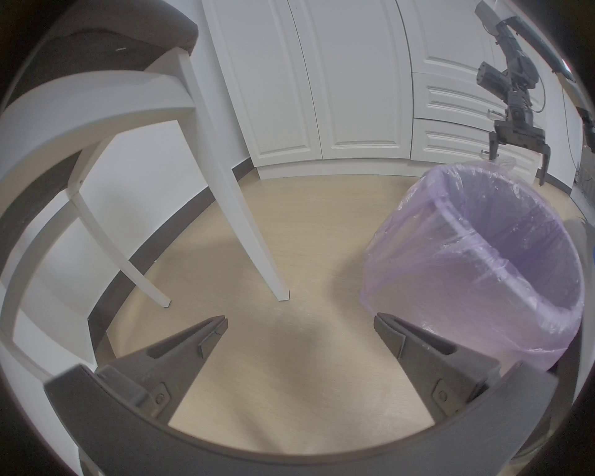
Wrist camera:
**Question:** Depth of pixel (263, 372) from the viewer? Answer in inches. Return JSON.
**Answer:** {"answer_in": 9.0}

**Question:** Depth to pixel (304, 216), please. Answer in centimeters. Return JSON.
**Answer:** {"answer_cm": 54.1}

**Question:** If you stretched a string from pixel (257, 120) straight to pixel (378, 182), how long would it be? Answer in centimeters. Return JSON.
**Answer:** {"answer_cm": 62.9}

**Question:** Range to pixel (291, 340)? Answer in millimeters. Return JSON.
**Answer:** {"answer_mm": 266}

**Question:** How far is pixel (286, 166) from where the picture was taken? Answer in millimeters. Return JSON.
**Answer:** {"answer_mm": 800}

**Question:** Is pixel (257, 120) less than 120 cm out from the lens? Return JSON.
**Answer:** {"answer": true}

